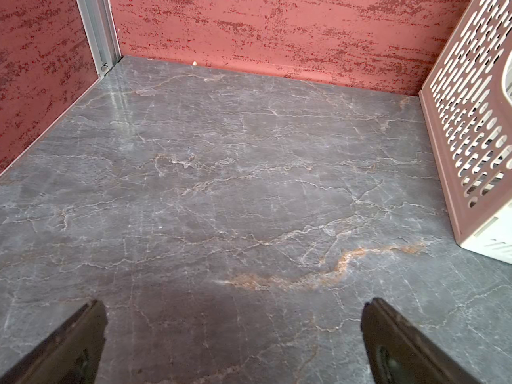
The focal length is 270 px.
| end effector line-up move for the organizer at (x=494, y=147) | right: 21 centimeters, up: 0 centimeters |
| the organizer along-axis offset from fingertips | 13 centimeters |
